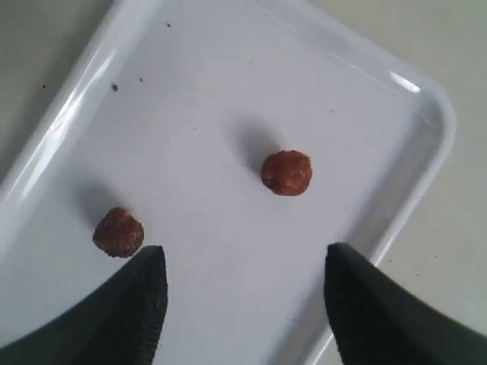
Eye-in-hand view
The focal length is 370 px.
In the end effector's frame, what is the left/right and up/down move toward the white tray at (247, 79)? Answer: Right: 0.3 cm, up: 4.6 cm.
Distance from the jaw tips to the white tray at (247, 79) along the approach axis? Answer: 11.7 cm.
